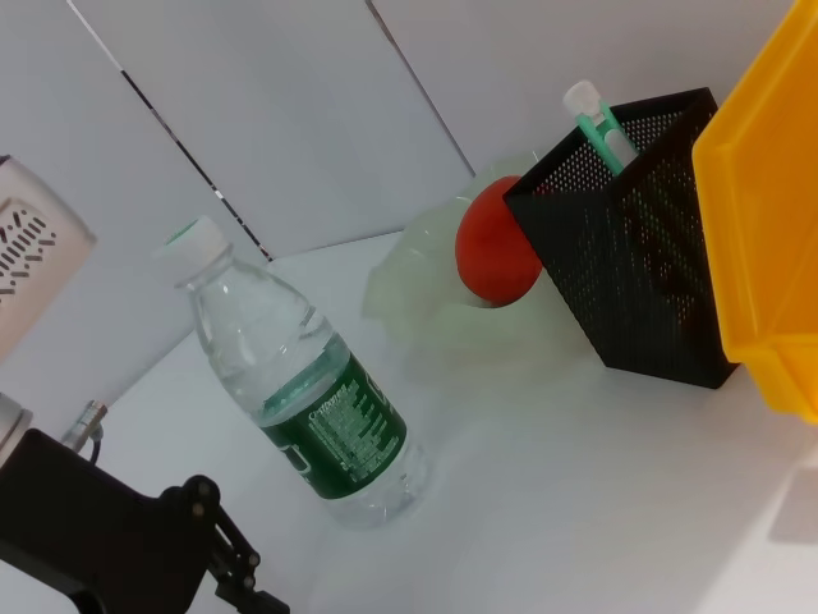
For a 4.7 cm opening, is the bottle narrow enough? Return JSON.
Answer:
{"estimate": false}
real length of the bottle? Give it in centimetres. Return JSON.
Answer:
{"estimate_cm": 17.7}
